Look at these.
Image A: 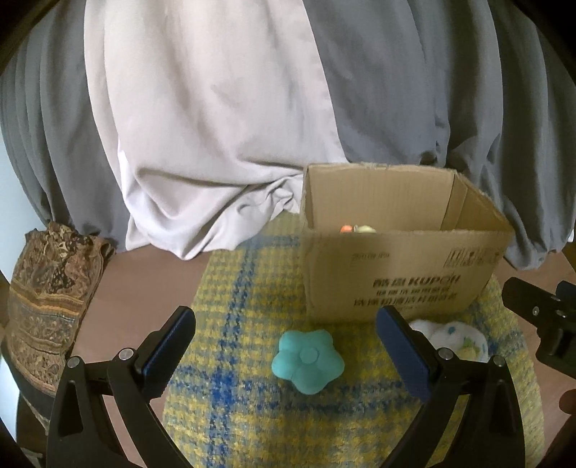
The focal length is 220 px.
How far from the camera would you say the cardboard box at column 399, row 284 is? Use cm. Approximately 19.7 cm.
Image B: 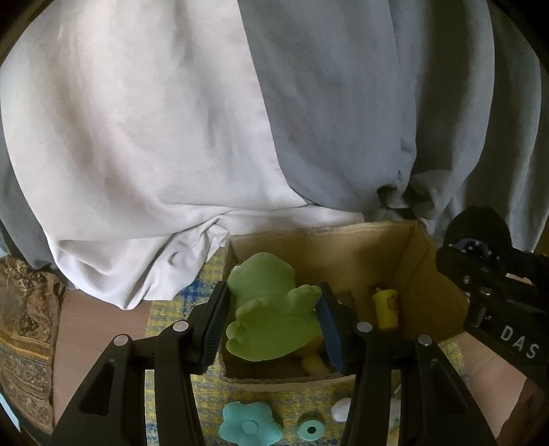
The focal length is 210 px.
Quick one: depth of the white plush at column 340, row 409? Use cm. 17.0 cm, roughly.
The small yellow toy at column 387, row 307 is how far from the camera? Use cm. It's roughly 25.4 cm from the lens.
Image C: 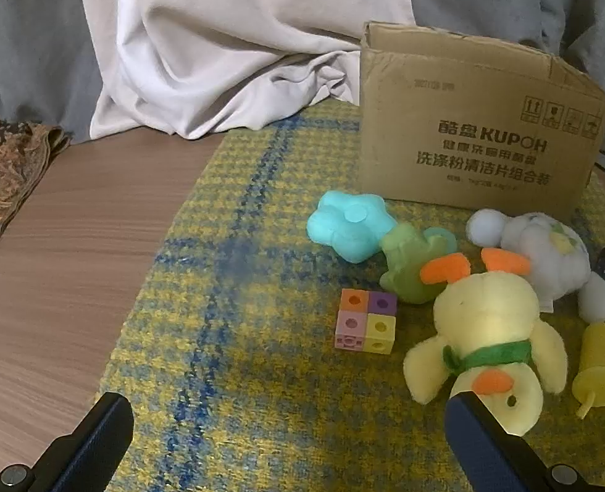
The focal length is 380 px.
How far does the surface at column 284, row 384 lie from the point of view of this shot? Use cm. 23.6 cm.
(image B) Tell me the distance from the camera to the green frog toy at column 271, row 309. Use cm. 9.0 cm, roughly.
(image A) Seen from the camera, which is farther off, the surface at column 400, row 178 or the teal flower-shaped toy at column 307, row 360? The surface at column 400, row 178 sits farther back.
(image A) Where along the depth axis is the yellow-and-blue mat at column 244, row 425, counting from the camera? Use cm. 17.7 cm, roughly.
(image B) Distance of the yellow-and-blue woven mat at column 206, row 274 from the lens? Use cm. Somewhere near 36.8 cm.
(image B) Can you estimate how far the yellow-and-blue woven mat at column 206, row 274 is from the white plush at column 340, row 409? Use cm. That's roughly 31.2 cm.
